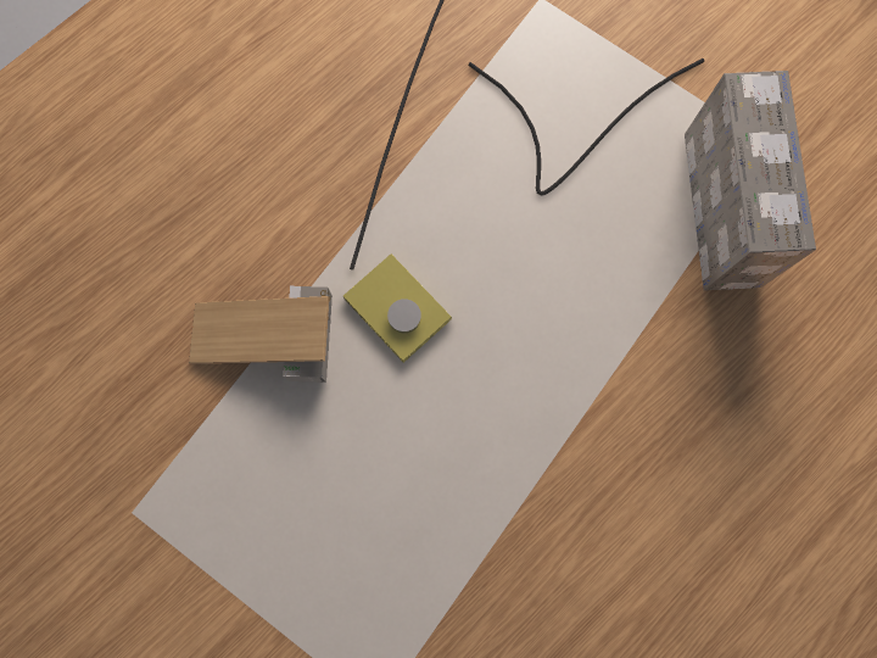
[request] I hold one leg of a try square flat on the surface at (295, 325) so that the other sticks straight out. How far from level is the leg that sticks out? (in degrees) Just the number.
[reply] 72
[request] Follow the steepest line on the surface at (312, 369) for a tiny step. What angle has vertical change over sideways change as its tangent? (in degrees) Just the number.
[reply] 0
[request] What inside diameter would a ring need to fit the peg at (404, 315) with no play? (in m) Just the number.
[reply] 0.03
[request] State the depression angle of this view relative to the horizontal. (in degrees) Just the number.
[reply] 78
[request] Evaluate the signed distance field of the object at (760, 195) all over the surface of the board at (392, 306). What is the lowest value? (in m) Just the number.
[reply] 0.24
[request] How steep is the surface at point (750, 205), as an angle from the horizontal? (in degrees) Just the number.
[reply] 0
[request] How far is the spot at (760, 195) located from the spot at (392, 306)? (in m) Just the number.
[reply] 0.34
